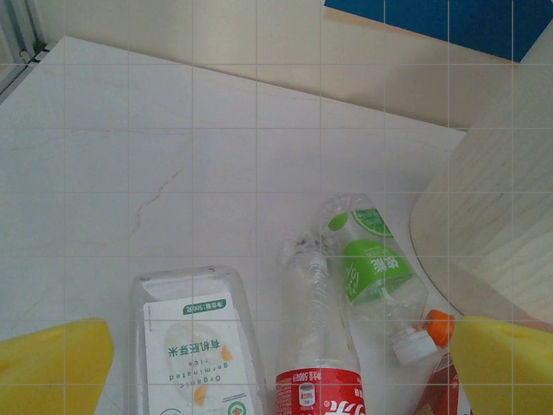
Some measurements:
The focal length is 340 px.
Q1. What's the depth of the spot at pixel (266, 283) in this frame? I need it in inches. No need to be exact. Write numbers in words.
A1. Thirteen inches

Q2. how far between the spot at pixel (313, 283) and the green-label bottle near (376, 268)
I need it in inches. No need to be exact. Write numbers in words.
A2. Two inches

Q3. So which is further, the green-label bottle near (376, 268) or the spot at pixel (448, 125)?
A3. The spot at pixel (448, 125)

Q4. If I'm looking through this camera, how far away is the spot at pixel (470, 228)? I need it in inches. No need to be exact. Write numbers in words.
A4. Twelve inches

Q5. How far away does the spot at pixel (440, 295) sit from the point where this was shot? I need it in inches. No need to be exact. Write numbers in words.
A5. Fourteen inches

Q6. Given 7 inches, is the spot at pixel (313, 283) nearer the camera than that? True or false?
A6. False

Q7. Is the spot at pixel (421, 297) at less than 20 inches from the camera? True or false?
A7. True

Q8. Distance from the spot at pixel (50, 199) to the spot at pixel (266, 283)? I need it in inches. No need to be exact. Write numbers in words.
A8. Nine inches

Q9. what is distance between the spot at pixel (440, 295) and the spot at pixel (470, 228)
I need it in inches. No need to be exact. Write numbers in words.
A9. Three inches

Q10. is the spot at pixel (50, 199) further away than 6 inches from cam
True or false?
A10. True

